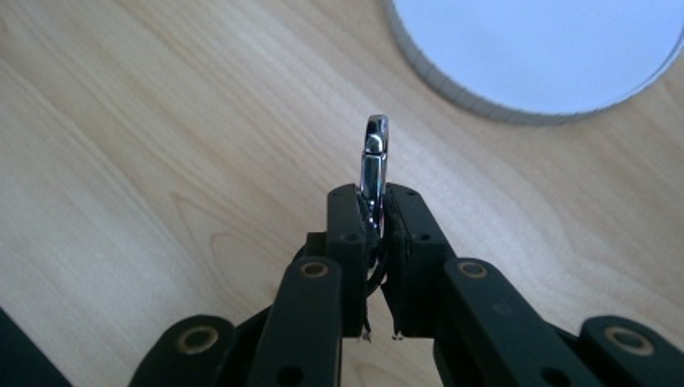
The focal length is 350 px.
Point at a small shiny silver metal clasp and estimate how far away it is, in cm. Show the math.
Pixel: (373, 157)
Edge pixels: (371, 221), (376, 114)
Size in the image = sqrt((376 - 371)^2 + (221 - 114)^2) = 107 px
Real size ≈ 2.9 cm
Depth = focal length * real size / size in the image = 350 * 2.9 / 107 = 9.5 cm
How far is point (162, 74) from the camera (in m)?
0.196
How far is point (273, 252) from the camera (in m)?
0.182
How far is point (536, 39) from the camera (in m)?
0.184
